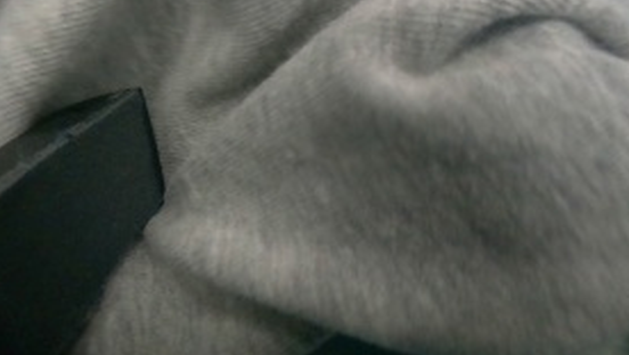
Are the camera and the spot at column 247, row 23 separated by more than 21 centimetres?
No
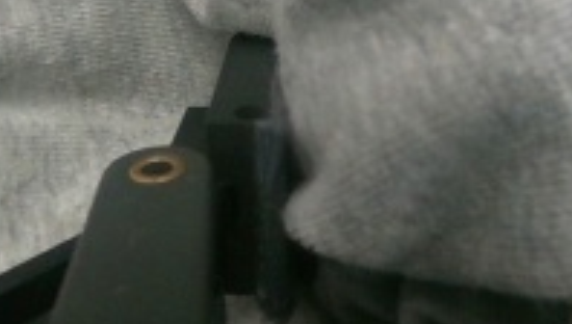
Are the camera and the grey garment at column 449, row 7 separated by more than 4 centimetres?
Yes
